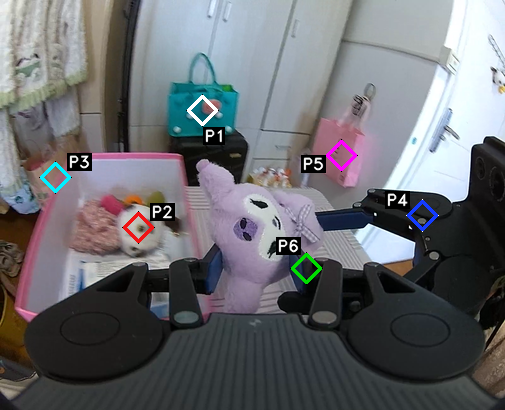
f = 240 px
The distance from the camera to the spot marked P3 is 756 mm.
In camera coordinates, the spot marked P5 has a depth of 1064 mm.
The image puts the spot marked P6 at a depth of 115 mm.
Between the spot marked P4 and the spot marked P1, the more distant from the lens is the spot marked P1.
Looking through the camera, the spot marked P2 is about 298 mm away.
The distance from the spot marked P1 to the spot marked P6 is 911 mm.
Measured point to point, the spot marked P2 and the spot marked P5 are 987 mm apart.
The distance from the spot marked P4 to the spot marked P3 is 1178 mm.
